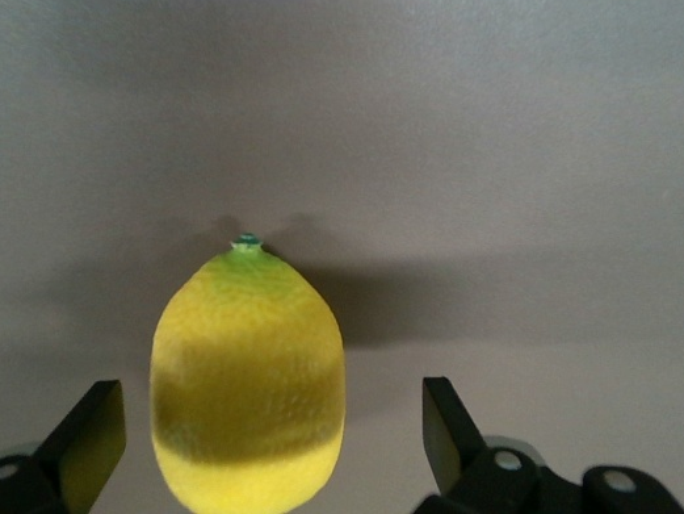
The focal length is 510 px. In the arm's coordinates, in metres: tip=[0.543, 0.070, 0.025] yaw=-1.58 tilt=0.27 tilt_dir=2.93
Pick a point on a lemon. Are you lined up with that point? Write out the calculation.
Lemon: pixel (248, 381)
Going straight down, the gripper lands at: (274, 385)
Offset right in the image ≈ -0.003 m
Offset up in the image ≈ 0.025 m
Image right, in the arm's axes = (cos(yaw), sin(yaw)) = (cos(-1.58), sin(-1.58)) = (-0.009, -1.000)
Image up, in the arm's axes = (-sin(yaw), cos(yaw)) = (1.000, -0.009)
Move = offset right * image right + offset up * image up = -0.003 * (-0.009, -1.000) + 0.025 * (1.000, -0.009) = (0.025, 0.003) m
Target = tip + move = (0.543, 0.070) + (0.025, 0.003) = (0.568, 0.073) m
Distance to move = sqrt(0.025^2 + 0.003^2) = 0.025 m
Lined up (within 0.02 m)? 0.025 >= 0.02, so no
